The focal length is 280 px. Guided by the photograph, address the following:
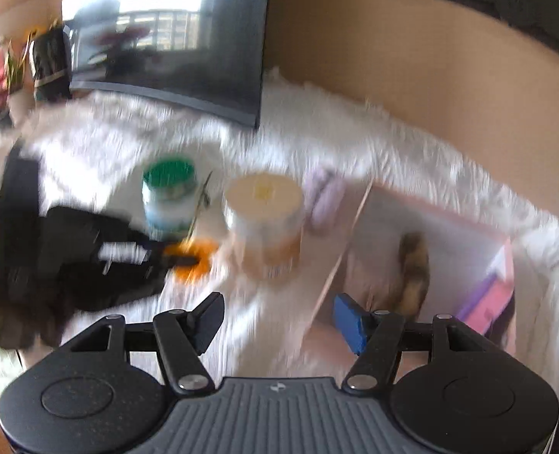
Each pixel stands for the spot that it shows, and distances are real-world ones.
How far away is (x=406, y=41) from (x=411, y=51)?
1.6 cm

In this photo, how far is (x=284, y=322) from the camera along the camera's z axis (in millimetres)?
263

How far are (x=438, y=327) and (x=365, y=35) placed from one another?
39.3 cm

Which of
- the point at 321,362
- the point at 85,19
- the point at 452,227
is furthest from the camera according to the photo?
the point at 85,19

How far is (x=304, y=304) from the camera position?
0.908ft

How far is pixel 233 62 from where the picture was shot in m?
0.31

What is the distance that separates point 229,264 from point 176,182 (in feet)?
0.34

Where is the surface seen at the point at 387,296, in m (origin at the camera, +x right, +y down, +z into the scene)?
(0.103, 0.067, 0.255)

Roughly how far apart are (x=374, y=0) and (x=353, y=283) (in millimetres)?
360

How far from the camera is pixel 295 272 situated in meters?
0.30

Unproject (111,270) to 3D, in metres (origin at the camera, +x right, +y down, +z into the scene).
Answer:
(-0.117, 0.030, 0.173)

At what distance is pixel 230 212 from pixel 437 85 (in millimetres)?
317

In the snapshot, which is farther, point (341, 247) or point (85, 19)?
point (85, 19)

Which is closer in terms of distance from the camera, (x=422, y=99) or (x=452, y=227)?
(x=452, y=227)

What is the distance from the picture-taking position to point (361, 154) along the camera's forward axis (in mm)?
359

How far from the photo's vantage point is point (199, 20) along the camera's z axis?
0.997ft

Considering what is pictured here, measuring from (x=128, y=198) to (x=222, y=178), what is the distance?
0.461ft

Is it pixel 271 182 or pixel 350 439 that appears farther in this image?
pixel 271 182

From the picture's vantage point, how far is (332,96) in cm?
38.8

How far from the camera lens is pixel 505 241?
265 millimetres

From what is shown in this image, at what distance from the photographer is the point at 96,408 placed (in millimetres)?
38

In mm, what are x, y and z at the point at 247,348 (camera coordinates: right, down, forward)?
(-28, 109, 239)

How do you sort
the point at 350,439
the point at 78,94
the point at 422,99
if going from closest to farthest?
the point at 350,439 < the point at 422,99 < the point at 78,94
